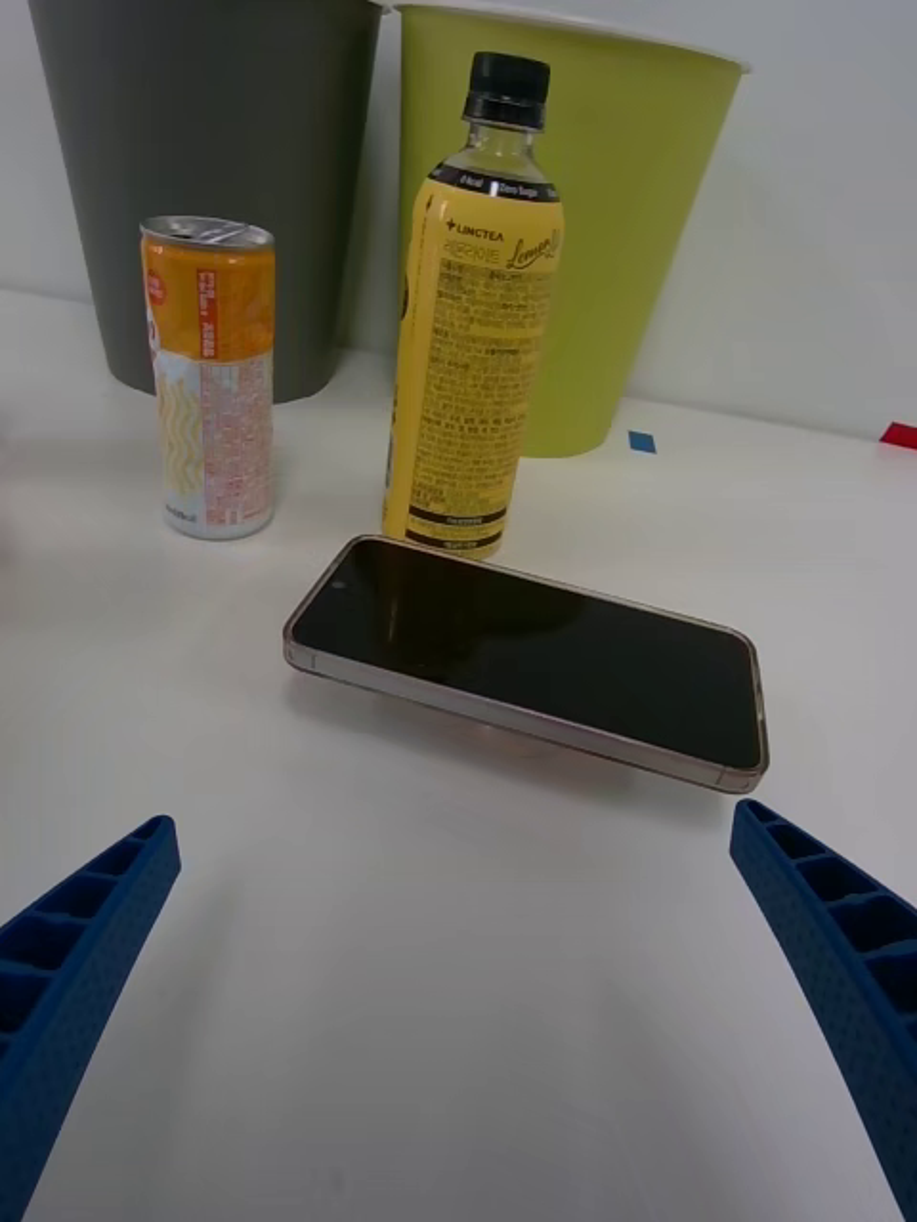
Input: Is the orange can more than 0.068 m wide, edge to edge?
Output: no
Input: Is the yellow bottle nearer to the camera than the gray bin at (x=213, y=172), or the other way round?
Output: the yellow bottle
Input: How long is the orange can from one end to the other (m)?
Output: 0.139 m
